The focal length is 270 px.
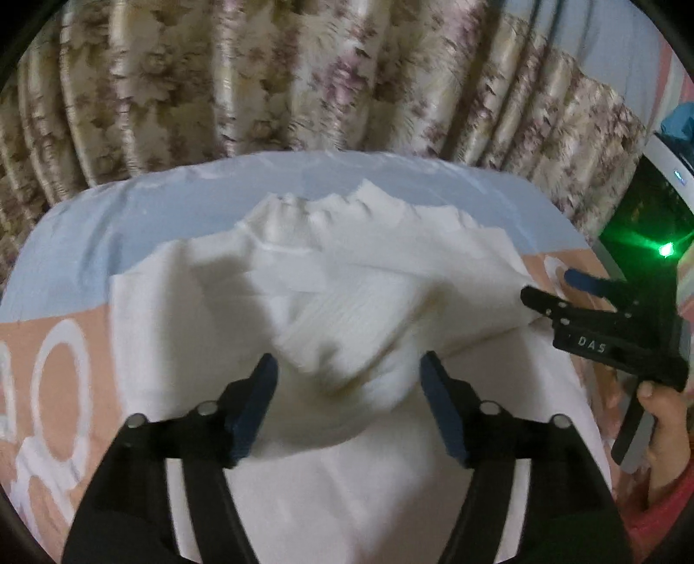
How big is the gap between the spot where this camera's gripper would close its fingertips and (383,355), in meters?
0.056

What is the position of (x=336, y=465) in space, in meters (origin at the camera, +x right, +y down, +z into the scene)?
(-0.007, 0.110, 0.136)

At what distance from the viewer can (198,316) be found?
0.578 ft

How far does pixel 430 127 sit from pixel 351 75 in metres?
0.218

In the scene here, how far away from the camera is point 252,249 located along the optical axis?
229 millimetres

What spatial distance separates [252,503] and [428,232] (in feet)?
0.965

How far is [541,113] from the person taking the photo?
1.505 feet

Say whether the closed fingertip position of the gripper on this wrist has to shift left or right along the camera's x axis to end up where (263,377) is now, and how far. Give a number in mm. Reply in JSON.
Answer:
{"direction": "left", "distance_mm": 32}

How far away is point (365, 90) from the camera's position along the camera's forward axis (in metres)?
0.406

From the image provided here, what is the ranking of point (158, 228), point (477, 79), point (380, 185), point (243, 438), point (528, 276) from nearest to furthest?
point (243, 438), point (158, 228), point (528, 276), point (380, 185), point (477, 79)

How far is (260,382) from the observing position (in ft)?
0.298

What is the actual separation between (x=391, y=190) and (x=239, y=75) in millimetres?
377

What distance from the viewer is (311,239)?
0.811 feet

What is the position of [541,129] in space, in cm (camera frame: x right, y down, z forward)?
(52.5, -42.0, 48.4)

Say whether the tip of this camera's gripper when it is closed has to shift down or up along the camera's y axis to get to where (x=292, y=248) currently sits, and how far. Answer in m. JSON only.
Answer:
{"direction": "up", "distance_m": 0.068}

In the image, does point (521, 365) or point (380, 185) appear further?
point (380, 185)

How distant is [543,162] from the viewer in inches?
24.27

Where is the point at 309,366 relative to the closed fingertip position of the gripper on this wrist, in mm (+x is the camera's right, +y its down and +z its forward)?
(-25, 19, 39)

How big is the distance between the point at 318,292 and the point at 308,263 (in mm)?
30

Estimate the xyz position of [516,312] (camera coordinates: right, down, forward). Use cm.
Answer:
(16.6, 2.7, 22.3)

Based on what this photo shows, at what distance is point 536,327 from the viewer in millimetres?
223

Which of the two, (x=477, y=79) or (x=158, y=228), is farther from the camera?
(x=477, y=79)

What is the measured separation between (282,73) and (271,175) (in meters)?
0.328

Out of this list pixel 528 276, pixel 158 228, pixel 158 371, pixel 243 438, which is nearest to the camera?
pixel 243 438

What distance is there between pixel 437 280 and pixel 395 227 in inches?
3.18

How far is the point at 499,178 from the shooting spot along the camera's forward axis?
453 millimetres

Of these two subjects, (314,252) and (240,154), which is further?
(240,154)
